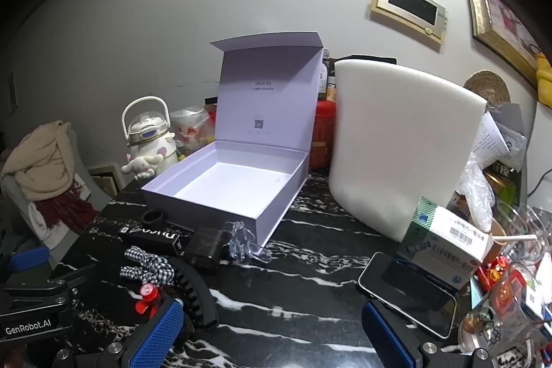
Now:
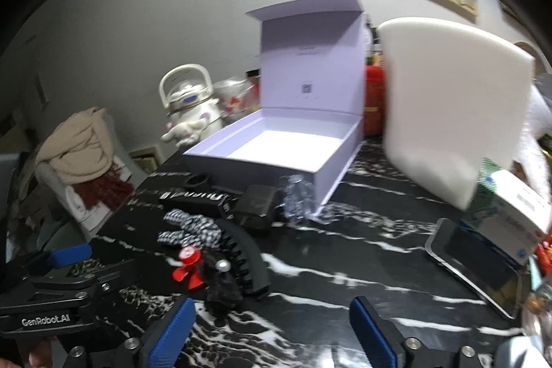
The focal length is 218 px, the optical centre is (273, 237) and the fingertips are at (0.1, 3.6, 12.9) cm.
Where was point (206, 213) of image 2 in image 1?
[161, 251]
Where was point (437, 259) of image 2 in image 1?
[368, 291]
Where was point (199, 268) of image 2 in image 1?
[157, 303]
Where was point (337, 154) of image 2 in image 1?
[281, 193]
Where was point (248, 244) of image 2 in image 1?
[198, 282]
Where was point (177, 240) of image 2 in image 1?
[137, 275]
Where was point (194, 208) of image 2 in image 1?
[151, 245]
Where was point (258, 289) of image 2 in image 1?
[207, 323]
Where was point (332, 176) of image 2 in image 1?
[275, 215]
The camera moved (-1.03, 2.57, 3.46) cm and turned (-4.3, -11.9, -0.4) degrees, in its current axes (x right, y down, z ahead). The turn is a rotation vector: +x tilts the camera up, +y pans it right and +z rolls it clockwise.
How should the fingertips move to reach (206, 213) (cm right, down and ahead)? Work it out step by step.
Match in image 1: (161, 251)
Lens distortion: noticeable, but triangulation still works here
Without the rotation = (161, 251) rotated by (4.3, 11.9, 0.4) degrees = (214, 234)
Parallax in y = 234 - 213 = 21 px
Pixels from centre = 234 - 237 = -3 px
Depth = (focal length * move down - pixels from centre * move ahead) / parallax = (218 * 2.57 - (-3) * 3.46) / 21 = (560.26 - (-10.38)) / 21 = 570.64 / 21 = 27.2 cm
Right of the camera: about -8.7 cm
Down from the camera: about -3.0 cm
From the fingertips = (right, down, depth) - fingertips = (-8.7, -3.0, 27.2) - (0.1, 3.6, 12.9) = (-8.8, -6.6, 14.3) cm
Is that point where the fingertips would close? no
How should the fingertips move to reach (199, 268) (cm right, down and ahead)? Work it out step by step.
Match in image 1: (157, 303)
Lens distortion: too large to triangulate
Depth by eye: about 19.7 cm
Right of the camera: about -7.0 cm
Down from the camera: about 3.0 cm
From the fingertips = (right, down, depth) - fingertips = (-7.0, 3.0, 19.7) - (0.1, 3.6, 12.9) = (-7.1, -0.6, 6.8) cm
Is that point where the fingertips would close? no
